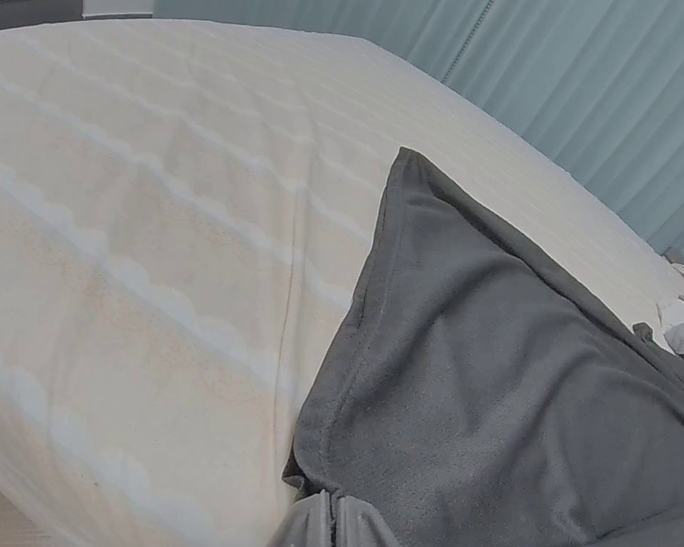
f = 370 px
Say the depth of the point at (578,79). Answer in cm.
Looks like 130.1 cm.
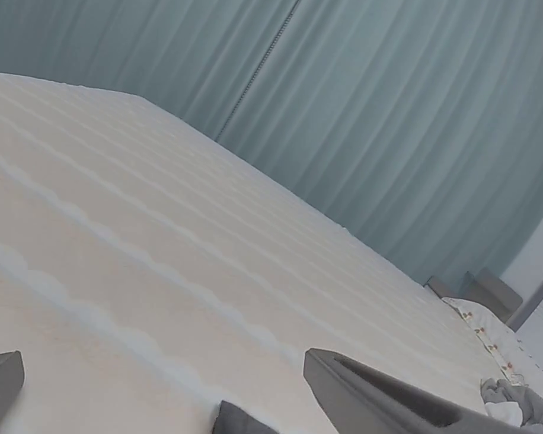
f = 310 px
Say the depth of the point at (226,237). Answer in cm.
Looks like 35.5 cm.
